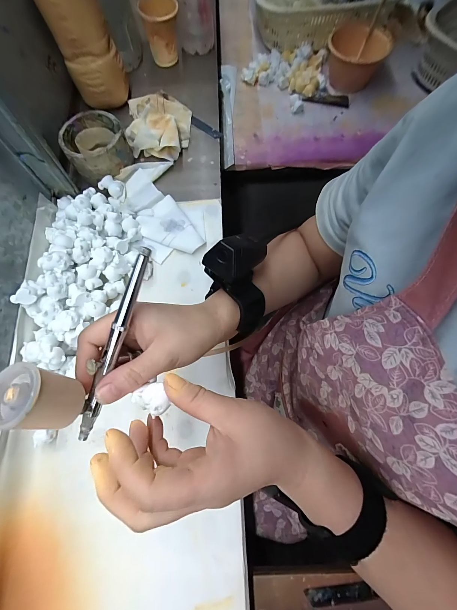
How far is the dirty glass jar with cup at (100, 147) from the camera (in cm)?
40.1
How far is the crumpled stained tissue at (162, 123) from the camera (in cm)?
43.7
